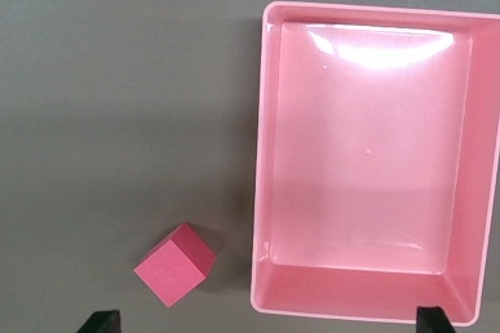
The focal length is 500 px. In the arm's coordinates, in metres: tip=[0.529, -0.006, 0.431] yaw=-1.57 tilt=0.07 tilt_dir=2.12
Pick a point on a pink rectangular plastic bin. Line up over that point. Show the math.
Pink rectangular plastic bin: at (381, 100)
Going straight down, the gripper lands at: (311, 130)
Gap right in the image ≈ 0.082 m
Gap up in the image ≈ 0.035 m
Image right, in the arm's axes = (cos(yaw), sin(yaw)) = (cos(-1.57), sin(-1.57)) = (0.001, -1.000)
Image up, in the arm's axes = (-sin(yaw), cos(yaw)) = (1.000, 0.001)
Move = gap right × image right + gap up × image up = 0.082 × (0.001, -1.000) + 0.035 × (1.000, 0.001) = (0.035, -0.082) m
Goal = tip + move = (0.529, -0.006) + (0.035, -0.082) = (0.564, -0.088) m
Length of the move = √(0.035² + (-0.082)²) = 0.089 m
Lined up already (within 0.02 m)? 0.089 ≥ 0.02, so no
